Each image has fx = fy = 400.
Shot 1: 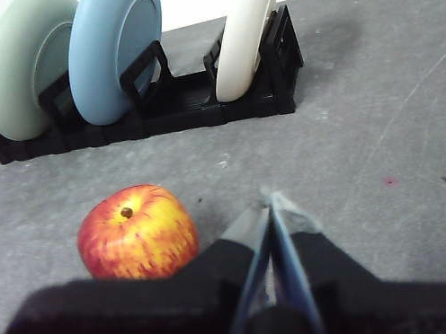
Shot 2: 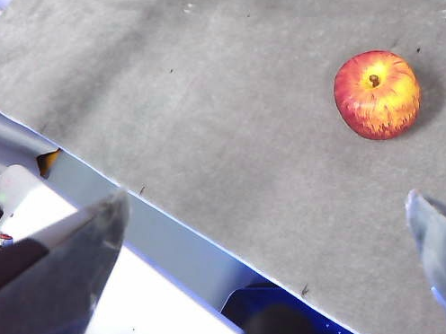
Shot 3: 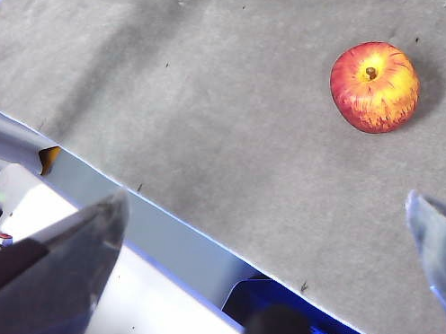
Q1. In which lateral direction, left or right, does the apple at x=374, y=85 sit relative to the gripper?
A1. Right

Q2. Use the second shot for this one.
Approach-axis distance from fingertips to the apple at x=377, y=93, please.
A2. 7.7 inches

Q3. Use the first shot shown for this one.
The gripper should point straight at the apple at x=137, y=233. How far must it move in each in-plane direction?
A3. 3.1 inches to the left, 3.0 inches down

